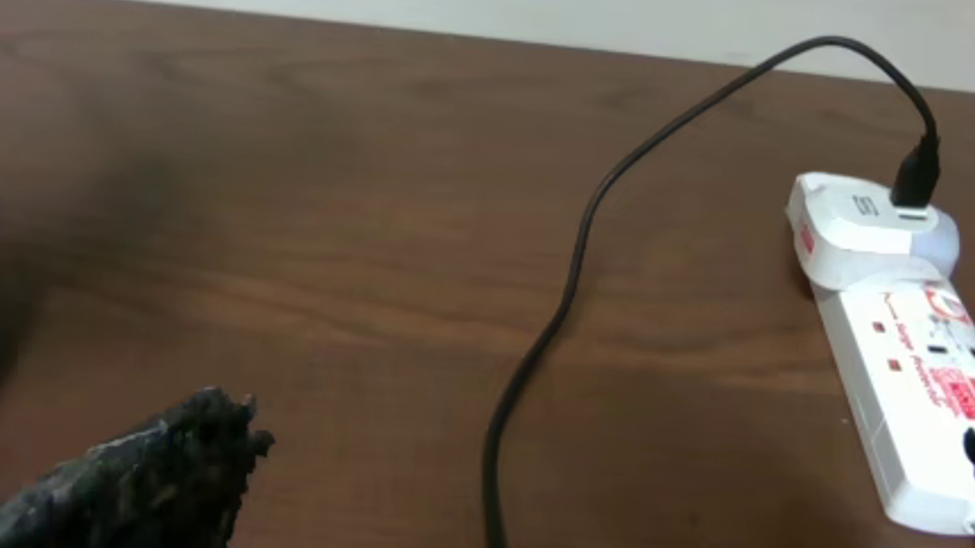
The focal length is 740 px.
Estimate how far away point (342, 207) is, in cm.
39.6
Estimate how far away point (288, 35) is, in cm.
57.8
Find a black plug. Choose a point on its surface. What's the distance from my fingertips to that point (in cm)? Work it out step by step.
Where the fingertips would meet: pixel (589, 452), depth ≈ 9.5 cm
Black plug: pixel (917, 177), depth ≈ 37.2 cm
Ahead = object depth − fingertip depth = 37.2 − 9.5 = 27.7 cm
Right of the fingertips ≈ 16.6 cm
Down from the fingertips ≈ -3.7 cm
Total distance = √(ahead² + right² + down²) = √(27.7² + 16.6² + (-3.7)²) = 32.5 cm
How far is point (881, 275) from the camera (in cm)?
34.3
